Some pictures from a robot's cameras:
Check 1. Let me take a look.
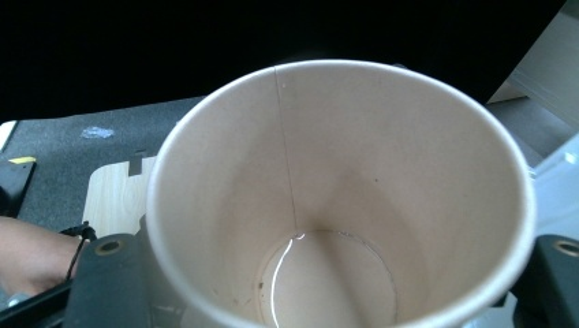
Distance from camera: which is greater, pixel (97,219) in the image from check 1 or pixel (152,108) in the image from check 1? Pixel (152,108) in the image from check 1, by depth.
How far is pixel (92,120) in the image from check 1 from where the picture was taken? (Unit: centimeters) Roughly 156.4 centimetres from the viewpoint.
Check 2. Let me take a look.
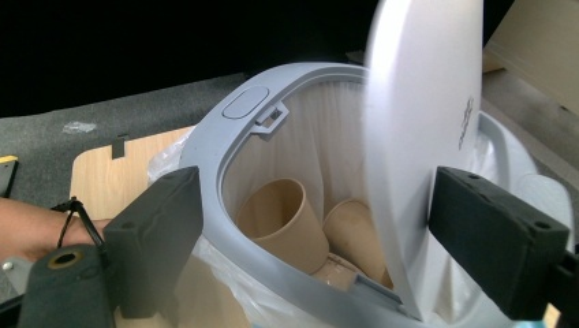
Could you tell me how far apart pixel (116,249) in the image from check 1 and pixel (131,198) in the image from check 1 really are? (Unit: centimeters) Best guess: 45.3 centimetres.
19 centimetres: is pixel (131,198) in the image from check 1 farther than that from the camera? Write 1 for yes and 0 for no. 1
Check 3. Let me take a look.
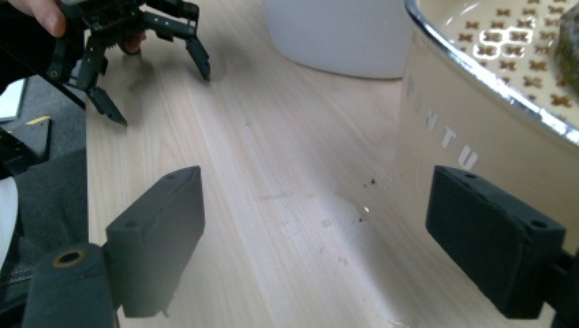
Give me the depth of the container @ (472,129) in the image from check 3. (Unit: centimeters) I'd estimate 10.5 centimetres.
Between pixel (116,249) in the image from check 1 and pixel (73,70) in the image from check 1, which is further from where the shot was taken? Pixel (73,70) in the image from check 1 is the farther one.
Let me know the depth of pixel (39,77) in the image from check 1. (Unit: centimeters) The depth is 118.1 centimetres.
